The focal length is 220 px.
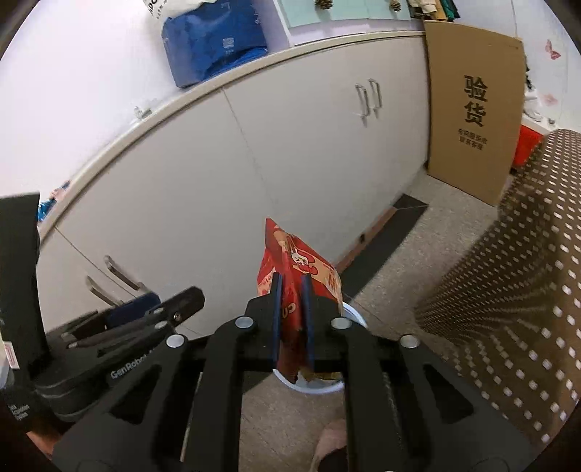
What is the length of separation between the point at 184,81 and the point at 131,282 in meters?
0.543

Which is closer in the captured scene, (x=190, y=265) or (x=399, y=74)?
(x=190, y=265)

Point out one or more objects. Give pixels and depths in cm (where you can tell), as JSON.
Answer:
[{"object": "red paper bag", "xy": [296, 265], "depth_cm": 12.4}, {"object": "brown dotted tablecloth", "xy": [527, 272]}]

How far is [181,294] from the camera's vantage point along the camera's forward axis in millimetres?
135

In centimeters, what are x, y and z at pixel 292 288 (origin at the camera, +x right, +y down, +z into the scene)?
(0.1, 3.2, 10.8)

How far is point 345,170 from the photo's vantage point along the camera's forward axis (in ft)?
2.023

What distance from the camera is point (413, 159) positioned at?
90.4 centimetres

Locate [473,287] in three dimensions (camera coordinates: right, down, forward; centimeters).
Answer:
(21.6, 7.5, 19.4)

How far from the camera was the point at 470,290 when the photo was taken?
0.663 feet

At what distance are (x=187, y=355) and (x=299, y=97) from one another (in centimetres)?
47.1

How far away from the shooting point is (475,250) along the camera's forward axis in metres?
0.195

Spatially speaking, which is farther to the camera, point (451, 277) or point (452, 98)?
point (452, 98)

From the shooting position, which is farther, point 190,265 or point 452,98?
point 452,98

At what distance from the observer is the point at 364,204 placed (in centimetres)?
77.5

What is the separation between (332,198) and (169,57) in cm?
64.9

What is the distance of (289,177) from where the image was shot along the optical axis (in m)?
0.501

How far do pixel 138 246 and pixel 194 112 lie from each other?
25.5cm

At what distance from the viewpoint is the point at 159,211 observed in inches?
13.42
